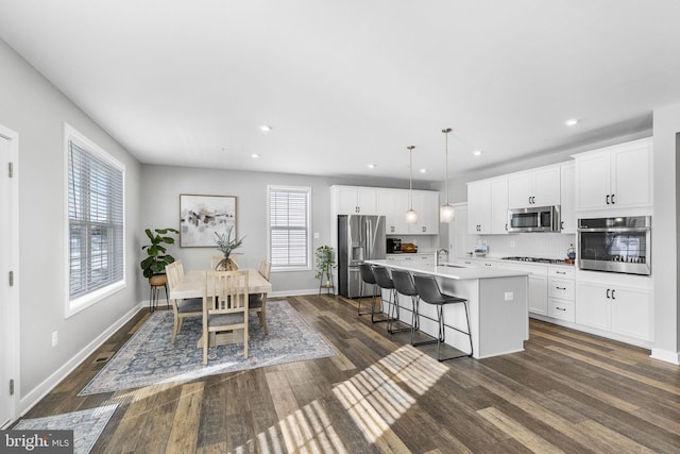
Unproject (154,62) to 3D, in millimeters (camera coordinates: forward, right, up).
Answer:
(2494, -1387, 1232)

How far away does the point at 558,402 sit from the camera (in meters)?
2.56

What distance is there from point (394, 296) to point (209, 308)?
8.39 feet

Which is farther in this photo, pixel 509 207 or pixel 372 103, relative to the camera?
pixel 509 207

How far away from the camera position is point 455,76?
8.95ft

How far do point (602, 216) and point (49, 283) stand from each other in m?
5.88

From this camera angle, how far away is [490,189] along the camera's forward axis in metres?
6.05

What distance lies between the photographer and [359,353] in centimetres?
364

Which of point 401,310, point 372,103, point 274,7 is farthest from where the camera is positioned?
point 401,310

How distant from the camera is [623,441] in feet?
6.82

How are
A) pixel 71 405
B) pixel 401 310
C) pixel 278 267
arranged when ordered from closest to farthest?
pixel 71 405, pixel 401 310, pixel 278 267

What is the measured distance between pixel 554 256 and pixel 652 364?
88.5 inches

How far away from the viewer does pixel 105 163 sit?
421cm

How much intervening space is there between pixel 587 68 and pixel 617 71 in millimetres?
283

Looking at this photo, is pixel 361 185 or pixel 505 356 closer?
pixel 505 356

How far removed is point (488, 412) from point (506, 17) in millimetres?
2635

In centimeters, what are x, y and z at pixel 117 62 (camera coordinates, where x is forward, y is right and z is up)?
(250, -167, 123)

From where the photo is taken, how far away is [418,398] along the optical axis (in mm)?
2648

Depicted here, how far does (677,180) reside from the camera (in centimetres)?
329

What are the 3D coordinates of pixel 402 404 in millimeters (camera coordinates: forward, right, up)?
(2545, 475, -1355)

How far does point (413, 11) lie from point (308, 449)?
8.74ft

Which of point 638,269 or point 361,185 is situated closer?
point 638,269

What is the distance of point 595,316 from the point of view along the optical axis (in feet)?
13.7
